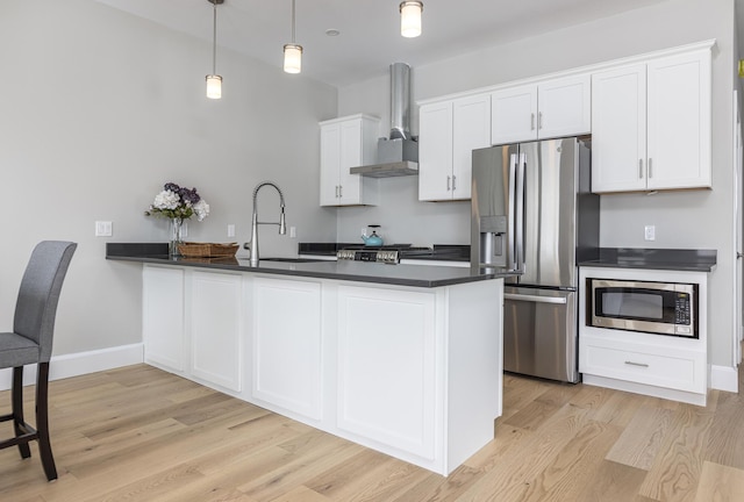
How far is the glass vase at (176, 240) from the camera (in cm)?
395.5
